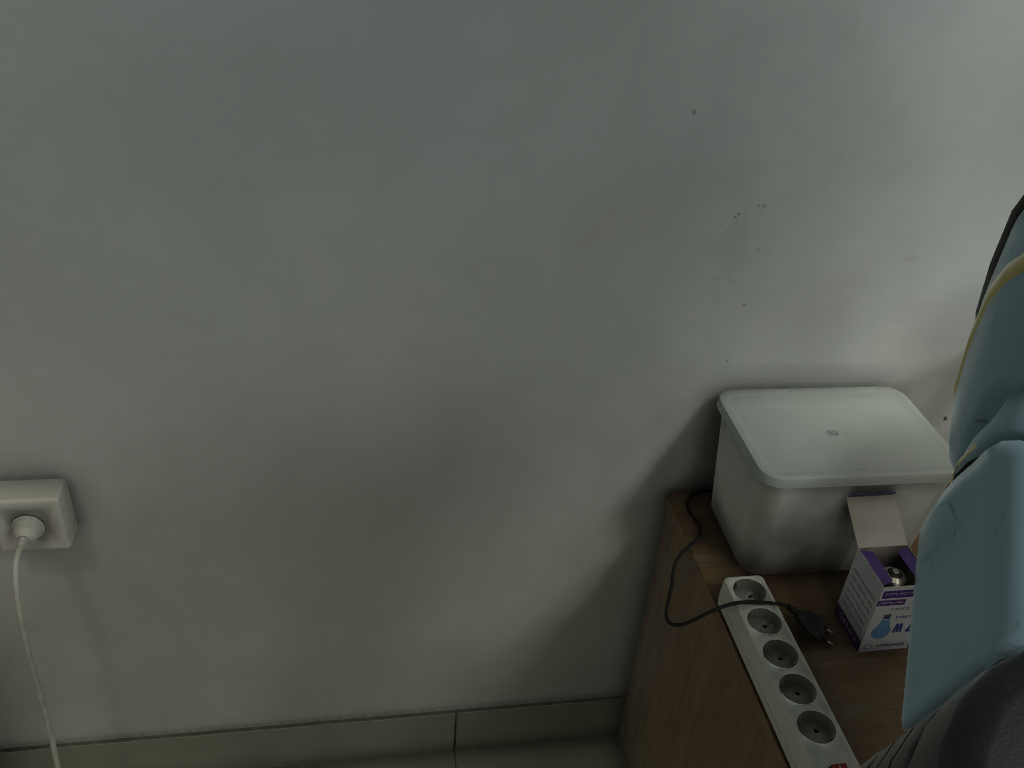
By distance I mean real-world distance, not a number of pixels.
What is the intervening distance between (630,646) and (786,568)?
38.6 centimetres

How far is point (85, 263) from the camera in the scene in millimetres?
971

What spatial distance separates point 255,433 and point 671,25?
2.155 ft

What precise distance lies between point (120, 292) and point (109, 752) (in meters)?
0.784

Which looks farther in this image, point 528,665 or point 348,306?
point 528,665

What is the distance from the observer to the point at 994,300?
0.318 meters

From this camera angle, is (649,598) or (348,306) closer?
(348,306)

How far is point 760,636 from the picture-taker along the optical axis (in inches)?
40.22

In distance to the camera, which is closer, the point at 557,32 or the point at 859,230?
the point at 557,32

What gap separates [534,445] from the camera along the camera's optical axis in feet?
3.939

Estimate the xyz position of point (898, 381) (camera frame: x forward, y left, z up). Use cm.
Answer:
(123.5, -51.3, 0.3)

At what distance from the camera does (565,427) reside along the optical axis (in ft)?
3.910

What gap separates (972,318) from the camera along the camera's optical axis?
1195 millimetres

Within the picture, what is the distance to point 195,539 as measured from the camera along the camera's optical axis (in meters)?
1.201

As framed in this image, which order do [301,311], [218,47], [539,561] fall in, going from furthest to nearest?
[539,561] → [301,311] → [218,47]

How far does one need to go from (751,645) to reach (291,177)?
2.295 feet

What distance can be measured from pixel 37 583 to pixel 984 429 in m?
1.209

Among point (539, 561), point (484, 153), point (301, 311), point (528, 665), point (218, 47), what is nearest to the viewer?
point (218, 47)

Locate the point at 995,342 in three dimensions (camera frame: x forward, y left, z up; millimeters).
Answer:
(301, -156, 13)

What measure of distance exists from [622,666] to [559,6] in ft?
3.307

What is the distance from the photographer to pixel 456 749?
152.1 cm

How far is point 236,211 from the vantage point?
0.965 m

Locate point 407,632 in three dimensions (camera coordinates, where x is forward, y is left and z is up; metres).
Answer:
(1.360, 0.153, -0.363)
